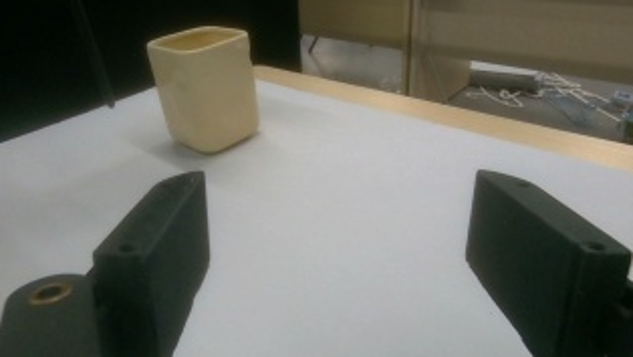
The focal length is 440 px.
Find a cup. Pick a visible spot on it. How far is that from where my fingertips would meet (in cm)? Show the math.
Where the fingertips would meet: at (334, 197), depth: about 11.2 cm
Cup: at (200, 63), depth: about 39.5 cm
Forward = object depth - fingertip depth = 39.5 - 11.2 = 28.3 cm
Right of the fingertips: about -9.8 cm
Down from the fingertips: about -10.4 cm
Straight-line distance = sqrt(forward^2 + right^2 + down^2) = sqrt(28.3^2 + (-9.8)^2 + (-10.4)^2) = 31.7 cm
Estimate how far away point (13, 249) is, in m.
0.332
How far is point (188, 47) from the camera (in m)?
0.457
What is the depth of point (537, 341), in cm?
7.9
